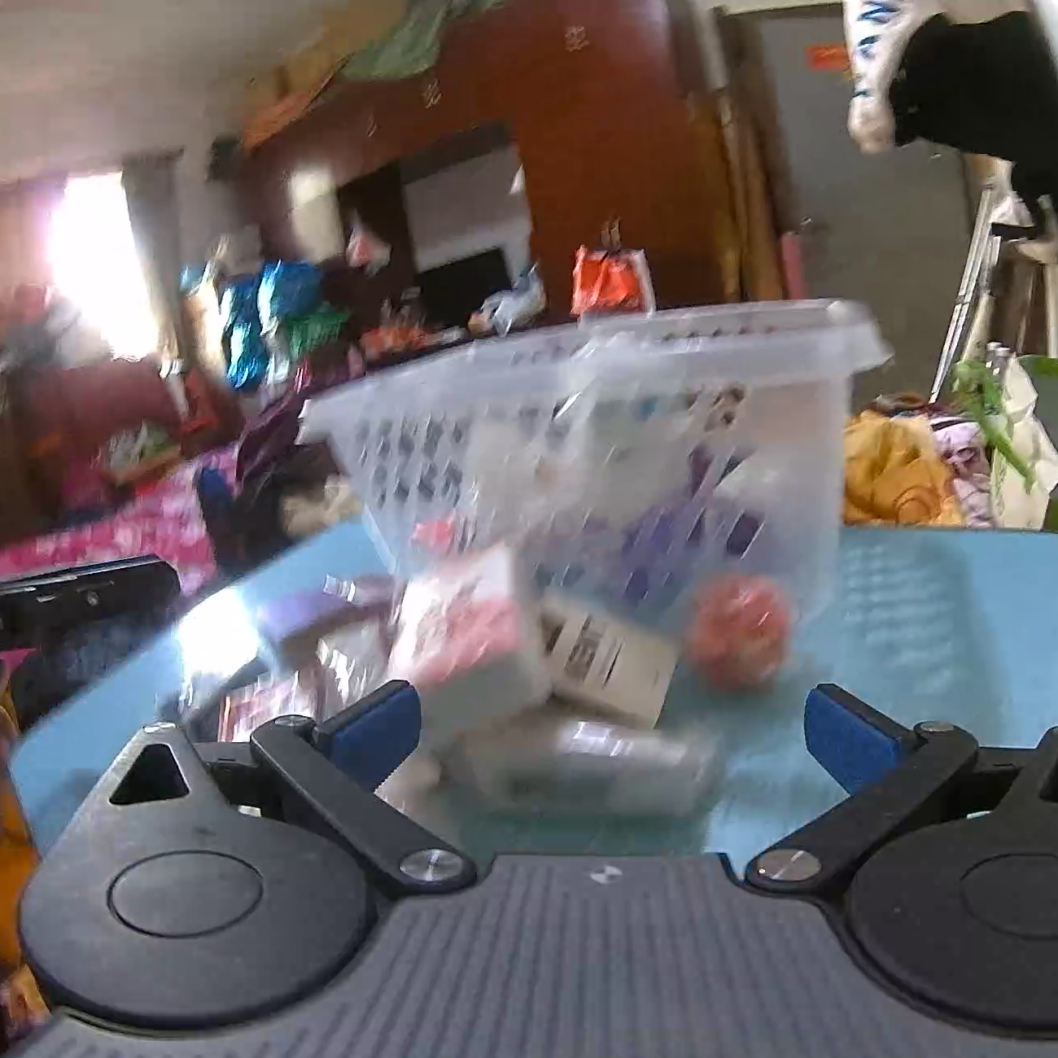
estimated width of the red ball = 1.5in
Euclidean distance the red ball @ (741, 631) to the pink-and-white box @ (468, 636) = 3.9in
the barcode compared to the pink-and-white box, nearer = the pink-and-white box
